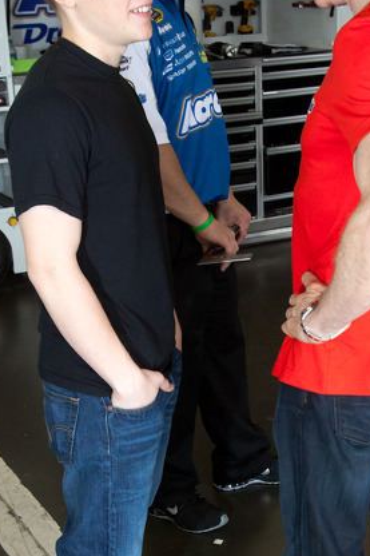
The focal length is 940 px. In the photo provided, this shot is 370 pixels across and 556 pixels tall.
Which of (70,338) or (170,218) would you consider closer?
(70,338)

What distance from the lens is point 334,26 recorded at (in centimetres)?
648

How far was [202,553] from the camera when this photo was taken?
2.77 meters

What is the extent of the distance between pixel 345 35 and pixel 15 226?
4.23 meters

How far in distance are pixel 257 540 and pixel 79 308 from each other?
1.46m

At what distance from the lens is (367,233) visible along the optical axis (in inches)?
53.6

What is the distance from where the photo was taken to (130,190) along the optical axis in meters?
1.72

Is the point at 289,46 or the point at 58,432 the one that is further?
the point at 289,46

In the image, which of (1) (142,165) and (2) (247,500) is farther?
(2) (247,500)

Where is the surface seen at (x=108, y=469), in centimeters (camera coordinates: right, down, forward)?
(-15, 37, 182)

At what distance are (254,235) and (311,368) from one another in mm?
4677

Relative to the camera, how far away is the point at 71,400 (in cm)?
180

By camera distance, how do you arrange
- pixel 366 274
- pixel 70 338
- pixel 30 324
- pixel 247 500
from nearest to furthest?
pixel 366 274 < pixel 70 338 < pixel 247 500 < pixel 30 324

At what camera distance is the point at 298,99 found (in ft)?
20.6

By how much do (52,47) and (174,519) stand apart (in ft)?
5.51

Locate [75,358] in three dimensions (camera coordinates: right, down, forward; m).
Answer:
(-0.21, 0.15, 1.78)

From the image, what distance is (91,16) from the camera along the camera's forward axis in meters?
1.70

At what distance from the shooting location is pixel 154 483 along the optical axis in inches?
77.4

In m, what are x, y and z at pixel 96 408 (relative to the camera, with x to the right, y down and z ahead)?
(-0.17, 0.25, 1.78)

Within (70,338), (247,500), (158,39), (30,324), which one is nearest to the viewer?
(70,338)

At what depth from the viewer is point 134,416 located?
1806 millimetres

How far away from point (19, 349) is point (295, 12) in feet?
11.3

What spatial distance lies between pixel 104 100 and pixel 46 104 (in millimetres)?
118
